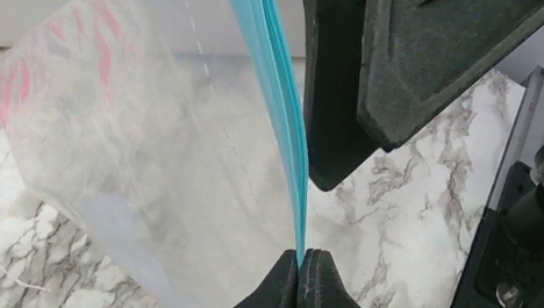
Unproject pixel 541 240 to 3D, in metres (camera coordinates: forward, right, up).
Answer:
(0.475, 0.271, -0.086)

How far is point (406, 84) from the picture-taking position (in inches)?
4.51

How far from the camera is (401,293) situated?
44.5 centimetres

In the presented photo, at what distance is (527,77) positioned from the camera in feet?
2.366

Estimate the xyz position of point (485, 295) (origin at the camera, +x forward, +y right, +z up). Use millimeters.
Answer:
(460, 207, -137)

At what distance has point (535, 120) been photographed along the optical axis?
2.115 ft

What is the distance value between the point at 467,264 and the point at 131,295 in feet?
1.033

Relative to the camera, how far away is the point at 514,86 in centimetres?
67.9

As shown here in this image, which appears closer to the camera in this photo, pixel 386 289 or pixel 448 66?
pixel 448 66

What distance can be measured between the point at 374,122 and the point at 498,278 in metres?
0.435

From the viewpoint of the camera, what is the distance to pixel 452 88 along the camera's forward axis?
0.376ft

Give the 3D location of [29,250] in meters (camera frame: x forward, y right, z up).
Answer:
(0.393, -0.180, -0.073)

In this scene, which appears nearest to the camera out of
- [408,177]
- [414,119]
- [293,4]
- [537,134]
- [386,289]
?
[414,119]

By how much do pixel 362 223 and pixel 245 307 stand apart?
1.299 feet

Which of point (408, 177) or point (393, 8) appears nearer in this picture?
point (393, 8)

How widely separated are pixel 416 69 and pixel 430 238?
408 millimetres

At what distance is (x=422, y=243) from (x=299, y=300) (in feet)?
1.342

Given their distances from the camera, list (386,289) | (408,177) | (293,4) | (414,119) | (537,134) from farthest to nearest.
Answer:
(537,134) > (408,177) > (293,4) > (386,289) > (414,119)

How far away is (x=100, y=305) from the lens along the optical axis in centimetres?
38.1

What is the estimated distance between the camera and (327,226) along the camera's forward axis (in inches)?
18.47

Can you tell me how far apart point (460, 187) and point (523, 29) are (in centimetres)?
45.1

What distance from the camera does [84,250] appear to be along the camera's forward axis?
1.319 feet

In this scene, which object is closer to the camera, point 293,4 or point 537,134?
point 293,4
